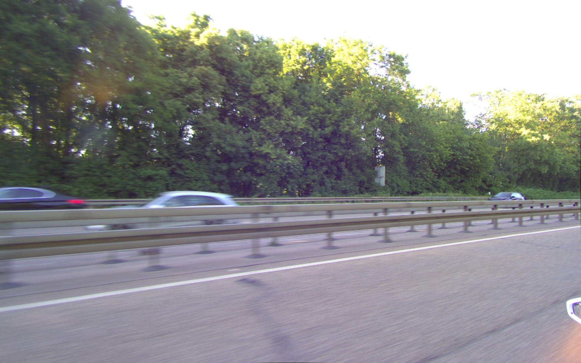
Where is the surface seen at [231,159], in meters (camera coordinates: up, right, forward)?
(1.80, -4.79, 23.39)

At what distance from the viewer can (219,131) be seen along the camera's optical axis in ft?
72.5

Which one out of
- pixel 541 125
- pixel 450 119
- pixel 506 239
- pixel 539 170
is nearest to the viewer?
pixel 506 239

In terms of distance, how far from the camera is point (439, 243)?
7.36m

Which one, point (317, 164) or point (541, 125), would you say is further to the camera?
point (541, 125)

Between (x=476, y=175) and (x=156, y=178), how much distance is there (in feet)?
127

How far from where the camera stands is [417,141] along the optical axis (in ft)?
123

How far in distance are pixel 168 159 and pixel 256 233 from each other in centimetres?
1733

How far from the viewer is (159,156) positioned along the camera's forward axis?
2081cm

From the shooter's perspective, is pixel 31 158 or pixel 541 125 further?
pixel 541 125

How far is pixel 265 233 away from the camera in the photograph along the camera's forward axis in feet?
20.2

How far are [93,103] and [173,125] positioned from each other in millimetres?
4685

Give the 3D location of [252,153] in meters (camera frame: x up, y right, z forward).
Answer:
(2.45, -3.39, 24.88)

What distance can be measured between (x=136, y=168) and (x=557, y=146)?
63575mm

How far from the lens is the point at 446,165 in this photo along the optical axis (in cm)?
3762

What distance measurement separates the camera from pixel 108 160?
63.9 feet

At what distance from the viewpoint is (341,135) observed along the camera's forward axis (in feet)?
90.1

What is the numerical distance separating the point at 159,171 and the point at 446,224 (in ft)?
55.8

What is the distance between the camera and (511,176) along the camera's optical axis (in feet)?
146

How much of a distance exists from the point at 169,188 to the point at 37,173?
7.41 m

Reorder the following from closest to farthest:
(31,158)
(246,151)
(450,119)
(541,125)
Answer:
(31,158) → (246,151) → (450,119) → (541,125)

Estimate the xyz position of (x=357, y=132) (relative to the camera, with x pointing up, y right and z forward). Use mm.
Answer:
(4328, 5675, 26156)

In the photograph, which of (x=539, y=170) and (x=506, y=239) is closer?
(x=506, y=239)
